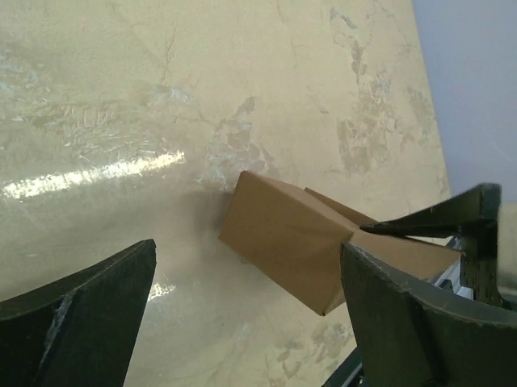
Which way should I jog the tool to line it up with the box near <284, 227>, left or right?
right
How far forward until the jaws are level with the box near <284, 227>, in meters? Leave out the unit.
0.047
